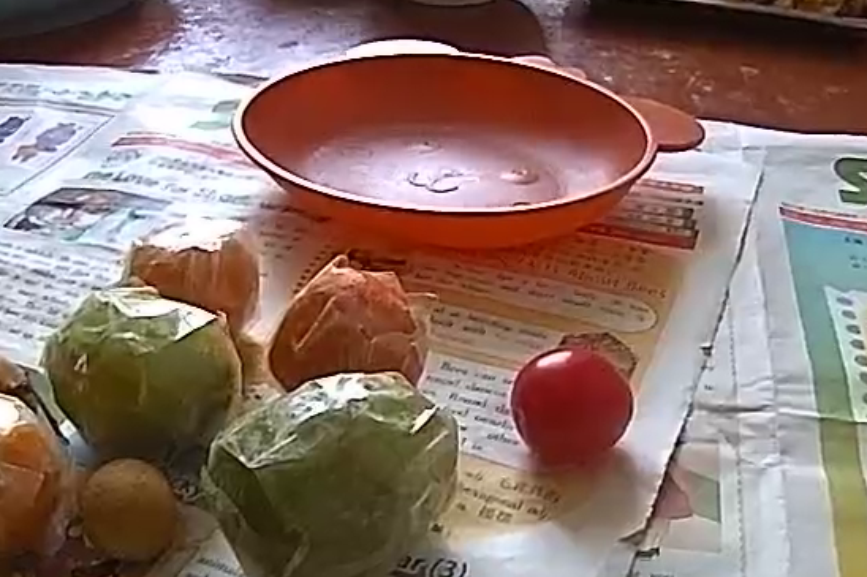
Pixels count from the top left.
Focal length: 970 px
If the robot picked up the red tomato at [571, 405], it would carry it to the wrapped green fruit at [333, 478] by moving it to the left in the frame.
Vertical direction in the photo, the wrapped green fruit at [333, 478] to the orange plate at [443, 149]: up.
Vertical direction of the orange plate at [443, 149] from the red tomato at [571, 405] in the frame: up
